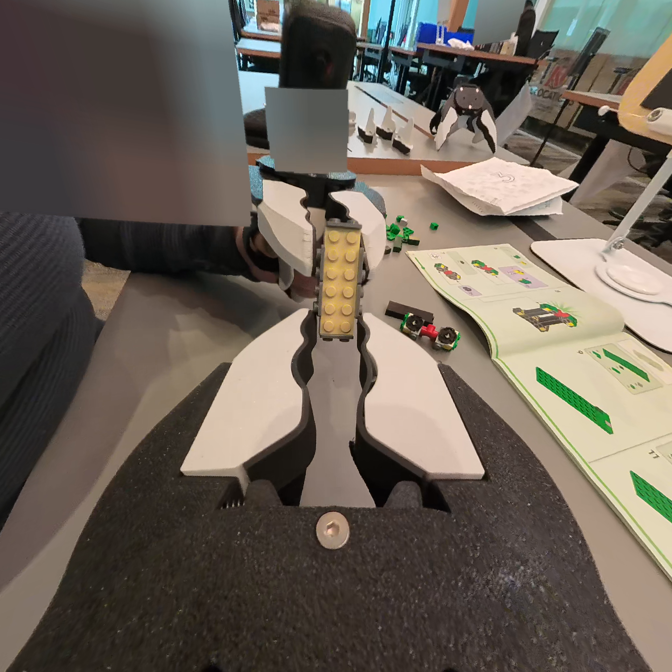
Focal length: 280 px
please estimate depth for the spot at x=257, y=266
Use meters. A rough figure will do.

0.25 meters.

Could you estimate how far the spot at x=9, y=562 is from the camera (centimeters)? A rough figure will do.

15 centimeters.

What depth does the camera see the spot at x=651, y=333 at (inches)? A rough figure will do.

12 inches.

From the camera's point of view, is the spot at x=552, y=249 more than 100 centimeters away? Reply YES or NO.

NO.

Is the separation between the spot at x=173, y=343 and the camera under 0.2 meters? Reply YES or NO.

NO.

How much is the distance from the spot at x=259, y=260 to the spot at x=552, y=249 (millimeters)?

438 millimeters.

